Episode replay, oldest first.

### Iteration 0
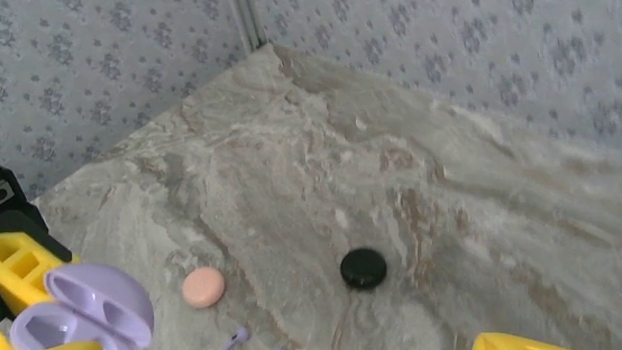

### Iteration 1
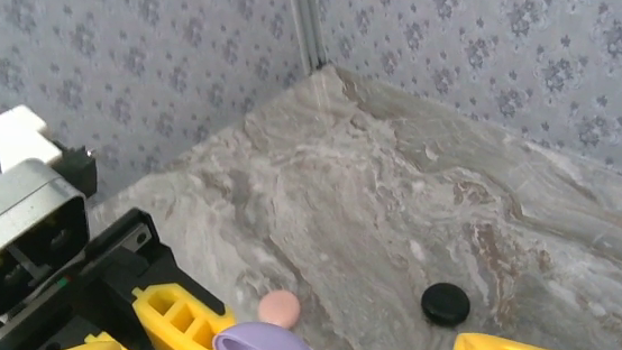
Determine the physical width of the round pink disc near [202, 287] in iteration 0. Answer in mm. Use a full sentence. Width-wise, the round pink disc near [202, 287] in iteration 0 comes in at 50 mm.
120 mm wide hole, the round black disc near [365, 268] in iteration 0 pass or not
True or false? true
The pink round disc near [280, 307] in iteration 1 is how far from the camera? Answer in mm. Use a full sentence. The estimated depth of the pink round disc near [280, 307] in iteration 1 from the camera is 496 mm.
